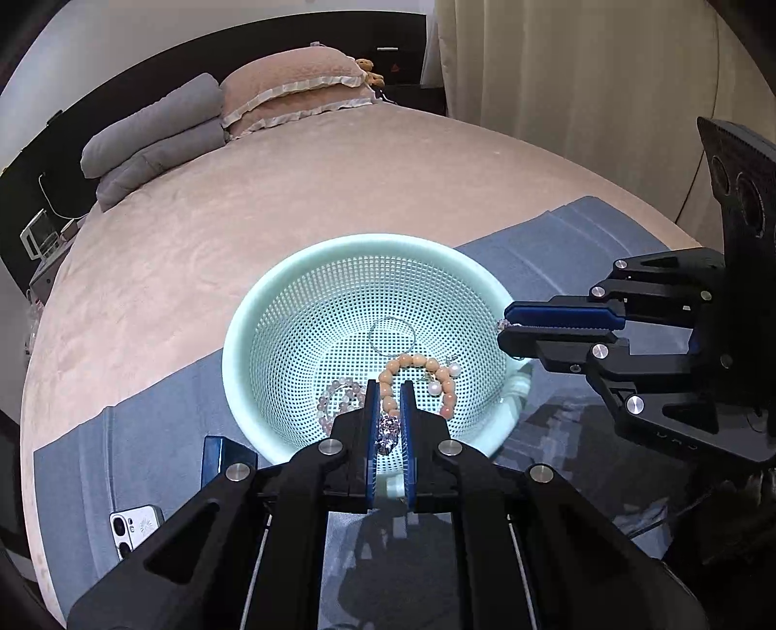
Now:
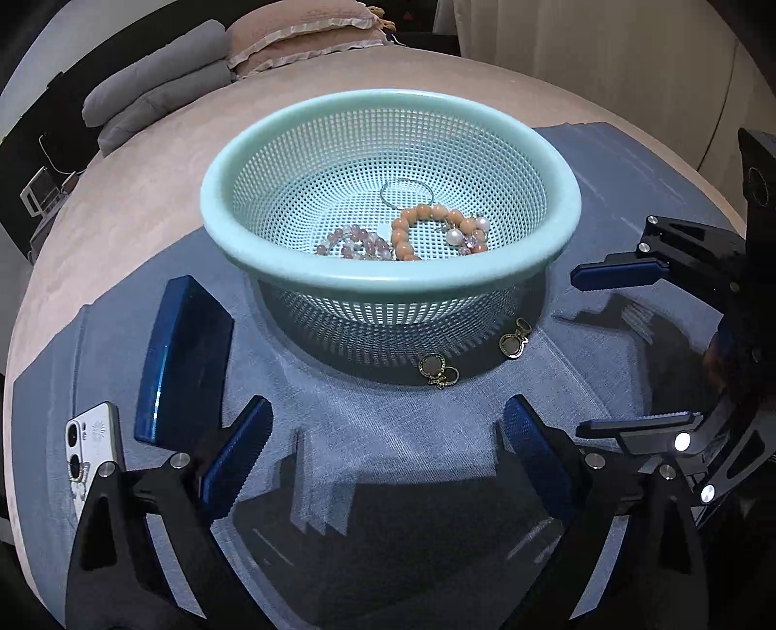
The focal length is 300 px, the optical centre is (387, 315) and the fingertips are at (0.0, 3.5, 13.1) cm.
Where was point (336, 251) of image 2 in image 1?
[334, 401]
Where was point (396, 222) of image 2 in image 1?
[382, 375]
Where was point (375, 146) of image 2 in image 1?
[363, 284]
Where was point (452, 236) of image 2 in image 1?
[430, 388]
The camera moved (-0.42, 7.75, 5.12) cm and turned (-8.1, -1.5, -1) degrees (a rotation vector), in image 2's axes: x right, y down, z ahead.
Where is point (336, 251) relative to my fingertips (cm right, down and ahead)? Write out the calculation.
In image 1: (334, 401)
Lens distortion: small
Without the rotation = (334, 401) rotated by (8.1, 1.5, 1) degrees = (342, 356)
Shift in y = 356 - 251 = 105 px
Pixels from centre = 356 - 315 = 41 px
Depth = (focal length * move down - pixels from centre * move ahead) / shift = (300 * 7.75 - 41 * 5.12) / 105 = (2325 - 209.92) / 105 = 2115.08 / 105 = 20.1 cm
Right of the camera ≈ -3.5 cm
Down from the camera ≈ -4.5 cm
Offset = (right, down, depth) - fingertips = (-3.5, -4.5, 20.1) - (0.0, 3.5, 13.1) = (-3.5, -8.0, 7.0) cm
Would the fingertips close on that exact spot? no
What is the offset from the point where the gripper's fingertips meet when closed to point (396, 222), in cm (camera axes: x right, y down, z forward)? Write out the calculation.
In image 1: (382, 375)
Lens distortion: small
Without the rotation = (382, 375) rotated by (8.1, 1.5, 1) degrees = (389, 332)
Shift in y = 332 - 222 = 110 px
Pixels from centre = 332 - 315 = 17 px
Depth = (focal length * move down - pixels from centre * move ahead) / shift = (300 * 7.75 - 17 * 5.12) / 110 = (2325 - 87.04) / 110 = 2237.96 / 110 = 20.3 cm
Right of the camera ≈ 0.6 cm
Down from the camera ≈ -6.6 cm
Offset = (right, down, depth) - fingertips = (0.6, -6.6, 20.3) - (0.0, 3.5, 13.1) = (0.6, -10.1, 7.2) cm
Would the fingertips close on that exact spot? no
